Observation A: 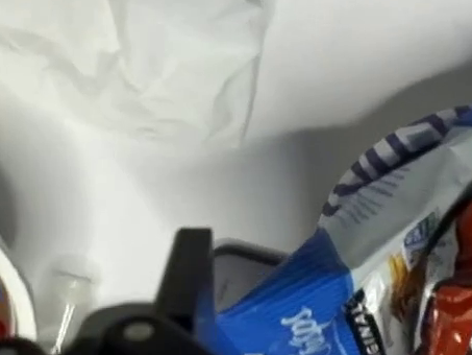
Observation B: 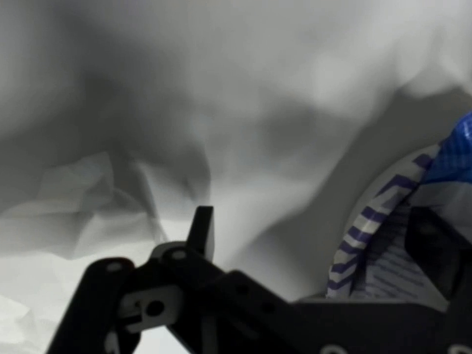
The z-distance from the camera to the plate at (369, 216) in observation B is 16.7cm.
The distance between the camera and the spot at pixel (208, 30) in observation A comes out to 30.7cm.
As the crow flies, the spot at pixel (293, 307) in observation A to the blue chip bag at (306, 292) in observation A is 0.8cm.
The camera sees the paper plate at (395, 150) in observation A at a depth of 31.5cm.
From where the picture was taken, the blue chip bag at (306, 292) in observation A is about 28.8cm away.
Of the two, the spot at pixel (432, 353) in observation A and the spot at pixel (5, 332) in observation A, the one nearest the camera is the spot at pixel (432, 353) in observation A.
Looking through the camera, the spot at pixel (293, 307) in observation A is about 28.9cm away.
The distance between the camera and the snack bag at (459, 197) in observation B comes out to 14.3cm.
